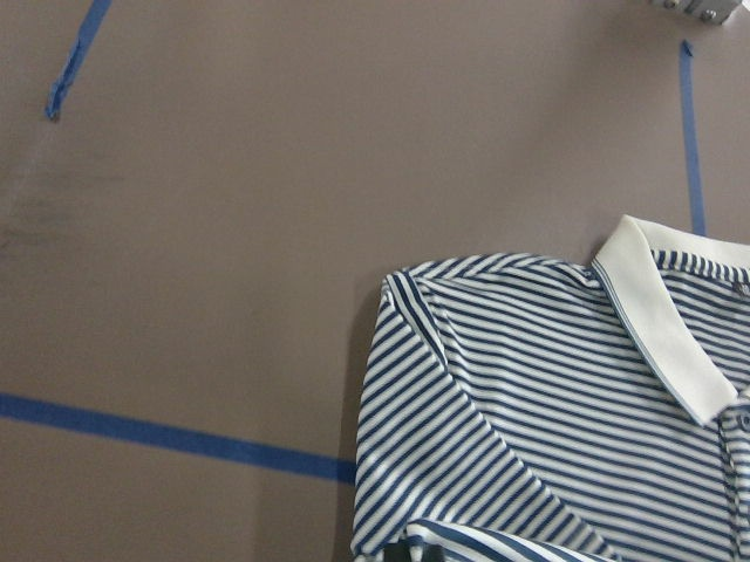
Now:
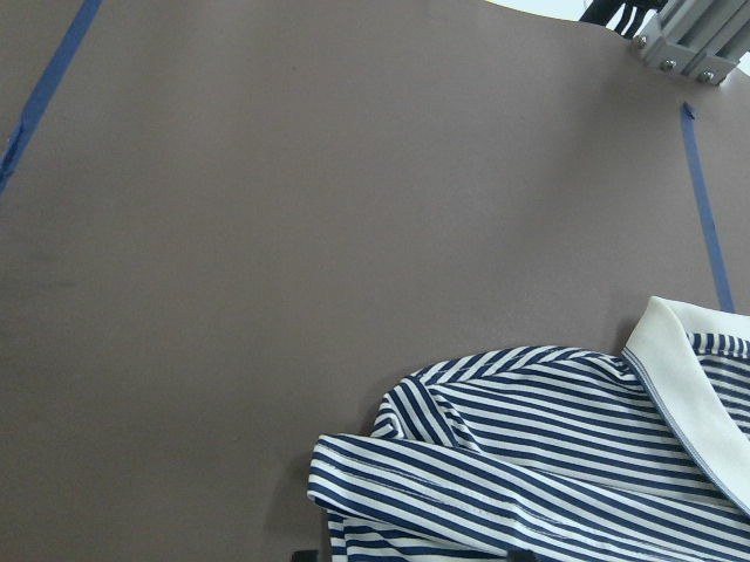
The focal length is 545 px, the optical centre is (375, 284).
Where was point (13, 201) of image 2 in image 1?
[70, 108]
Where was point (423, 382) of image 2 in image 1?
[412, 275]
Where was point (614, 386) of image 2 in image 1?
[580, 292]
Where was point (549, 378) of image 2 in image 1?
[522, 281]
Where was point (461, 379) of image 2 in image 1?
[444, 277]
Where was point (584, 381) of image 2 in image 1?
[553, 285]
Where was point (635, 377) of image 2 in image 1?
[600, 285]
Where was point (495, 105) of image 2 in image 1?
[500, 37]
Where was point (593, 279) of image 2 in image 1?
[574, 200]
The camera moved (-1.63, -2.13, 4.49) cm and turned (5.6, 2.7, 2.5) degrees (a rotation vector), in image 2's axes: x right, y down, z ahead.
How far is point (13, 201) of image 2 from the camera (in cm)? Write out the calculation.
Same point in image 1: (70, 108)
Lens distortion: small
With the camera's turn undone = (70, 108) rotated by (-5.6, -2.7, -2.5) degrees = (37, 175)
Disparity in y = 175 − 201 = -26 px
Pixels from centre = 175 − 284 = -109 px
Depth = (focal length × move down − pixels from centre × move ahead) ÷ disparity = (545 × (-2.13) − (-109) × 4.49) ÷ (-26) = (-1160.85 − (-489.41)) ÷ (-26) = -671.44 ÷ (-26) = 25.8 cm
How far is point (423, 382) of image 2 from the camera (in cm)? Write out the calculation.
Same point in image 1: (412, 275)
Lens distortion: small
With the camera's turn undone = (412, 275) rotated by (-5.6, -2.7, -2.5) degrees = (387, 327)
Disparity in y = 327 − 382 = -55 px
Pixels from centre = 327 − 284 = 43 px
Depth = (focal length × move down − pixels from centre × move ahead) ÷ disparity = (545 × (-2.13) − 43 × 4.49) ÷ (-55) = (-1160.85 − 193.07) ÷ (-55) = -1353.92 ÷ (-55) = 24.6 cm
